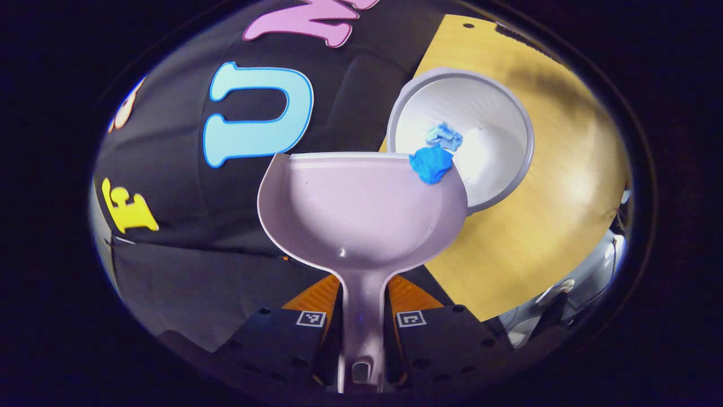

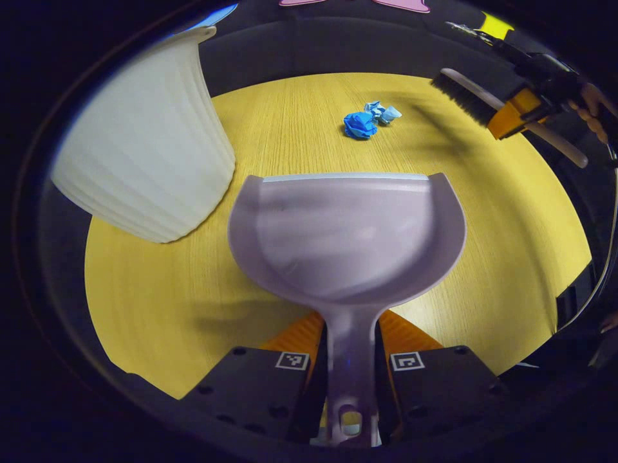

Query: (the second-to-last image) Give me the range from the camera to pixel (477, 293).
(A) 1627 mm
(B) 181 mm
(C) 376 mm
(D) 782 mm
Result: (B)
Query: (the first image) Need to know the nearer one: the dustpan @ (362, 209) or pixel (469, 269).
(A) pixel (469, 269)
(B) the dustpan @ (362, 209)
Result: (B)
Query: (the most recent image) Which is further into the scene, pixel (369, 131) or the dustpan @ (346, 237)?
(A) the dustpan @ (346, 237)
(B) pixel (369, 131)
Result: (B)
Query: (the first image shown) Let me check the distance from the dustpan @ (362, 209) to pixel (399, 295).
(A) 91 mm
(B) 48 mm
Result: (A)
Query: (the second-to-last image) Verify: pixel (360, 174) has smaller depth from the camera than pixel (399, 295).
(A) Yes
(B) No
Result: (B)
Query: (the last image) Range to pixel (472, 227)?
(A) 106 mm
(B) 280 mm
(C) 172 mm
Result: (C)
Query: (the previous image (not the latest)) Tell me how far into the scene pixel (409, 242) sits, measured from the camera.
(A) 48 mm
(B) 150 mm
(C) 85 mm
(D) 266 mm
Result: (B)
